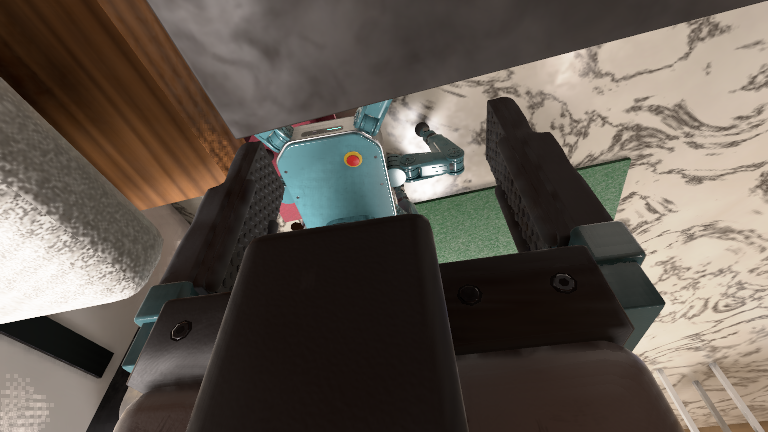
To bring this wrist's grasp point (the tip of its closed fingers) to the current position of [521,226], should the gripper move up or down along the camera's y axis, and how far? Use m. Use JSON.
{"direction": "down", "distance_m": 0.034}

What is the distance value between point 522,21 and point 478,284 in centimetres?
23.3

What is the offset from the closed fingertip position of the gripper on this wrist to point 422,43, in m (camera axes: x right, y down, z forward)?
(0.030, -0.090, 0.089)

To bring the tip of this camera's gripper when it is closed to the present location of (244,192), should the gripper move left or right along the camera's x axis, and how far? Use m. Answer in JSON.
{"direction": "left", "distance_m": 0.047}

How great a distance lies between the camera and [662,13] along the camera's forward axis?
236 millimetres

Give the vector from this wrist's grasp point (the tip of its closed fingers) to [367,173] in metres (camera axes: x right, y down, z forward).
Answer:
(-0.041, -0.084, 0.782)

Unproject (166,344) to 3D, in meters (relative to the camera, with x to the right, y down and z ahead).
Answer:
(-0.045, 0.027, 0.073)

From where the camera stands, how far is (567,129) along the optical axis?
1.169 m

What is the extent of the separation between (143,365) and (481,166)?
4.185 feet

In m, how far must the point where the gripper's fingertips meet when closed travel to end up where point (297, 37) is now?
0.136

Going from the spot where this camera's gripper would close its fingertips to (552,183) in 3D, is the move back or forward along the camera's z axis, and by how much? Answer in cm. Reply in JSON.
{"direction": "back", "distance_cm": 5.6}

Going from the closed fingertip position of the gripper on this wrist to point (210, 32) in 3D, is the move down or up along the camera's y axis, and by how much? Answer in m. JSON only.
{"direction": "up", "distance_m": 0.093}

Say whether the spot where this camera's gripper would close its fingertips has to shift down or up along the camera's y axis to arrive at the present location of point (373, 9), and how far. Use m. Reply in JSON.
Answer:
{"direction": "up", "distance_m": 0.105}

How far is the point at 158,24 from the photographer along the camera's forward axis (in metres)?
0.757

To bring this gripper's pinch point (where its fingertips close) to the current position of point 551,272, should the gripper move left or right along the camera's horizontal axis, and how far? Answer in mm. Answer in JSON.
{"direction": "right", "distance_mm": 36}

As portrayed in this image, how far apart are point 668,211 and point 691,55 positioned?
0.695 metres

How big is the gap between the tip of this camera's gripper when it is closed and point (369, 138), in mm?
740

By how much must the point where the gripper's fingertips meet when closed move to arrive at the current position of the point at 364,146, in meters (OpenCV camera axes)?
(-0.046, -0.144, 0.723)

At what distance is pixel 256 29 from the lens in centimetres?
23.5

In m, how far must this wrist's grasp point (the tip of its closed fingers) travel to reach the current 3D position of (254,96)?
0.159
